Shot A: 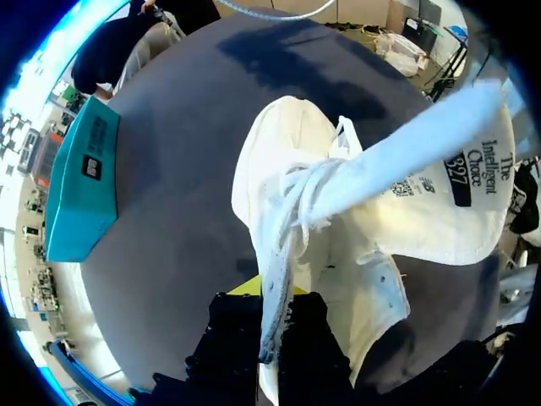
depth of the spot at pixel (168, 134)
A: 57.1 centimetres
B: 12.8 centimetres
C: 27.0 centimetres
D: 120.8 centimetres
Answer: C
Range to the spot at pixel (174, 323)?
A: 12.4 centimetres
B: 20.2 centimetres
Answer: B
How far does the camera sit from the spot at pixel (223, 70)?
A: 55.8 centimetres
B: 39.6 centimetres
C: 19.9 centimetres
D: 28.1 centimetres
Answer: D
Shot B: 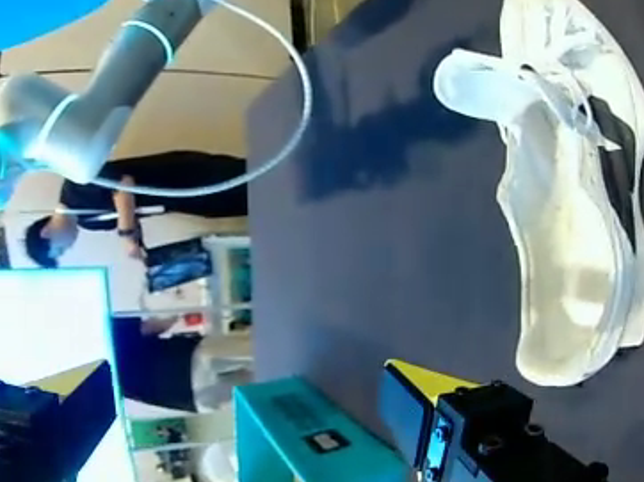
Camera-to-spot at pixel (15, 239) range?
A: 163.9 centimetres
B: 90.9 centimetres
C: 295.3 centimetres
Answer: A
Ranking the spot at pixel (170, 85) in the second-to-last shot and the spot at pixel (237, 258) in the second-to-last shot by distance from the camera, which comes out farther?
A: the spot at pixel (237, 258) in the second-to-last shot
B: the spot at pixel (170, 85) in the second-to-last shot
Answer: B
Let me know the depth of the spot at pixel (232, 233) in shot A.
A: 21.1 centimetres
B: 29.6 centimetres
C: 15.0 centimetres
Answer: A
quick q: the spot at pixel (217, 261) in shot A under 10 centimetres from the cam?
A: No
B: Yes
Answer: A
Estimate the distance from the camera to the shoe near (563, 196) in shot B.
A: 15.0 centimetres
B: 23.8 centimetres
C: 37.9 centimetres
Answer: B
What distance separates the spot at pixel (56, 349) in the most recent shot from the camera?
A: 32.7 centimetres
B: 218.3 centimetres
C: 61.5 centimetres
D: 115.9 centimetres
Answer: D
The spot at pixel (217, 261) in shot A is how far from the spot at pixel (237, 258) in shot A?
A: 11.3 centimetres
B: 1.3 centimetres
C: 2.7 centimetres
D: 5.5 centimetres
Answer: C
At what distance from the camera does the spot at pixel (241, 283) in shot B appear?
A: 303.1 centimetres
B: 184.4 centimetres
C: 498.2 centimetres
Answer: B
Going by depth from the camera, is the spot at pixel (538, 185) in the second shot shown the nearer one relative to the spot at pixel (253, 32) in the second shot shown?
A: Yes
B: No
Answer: A
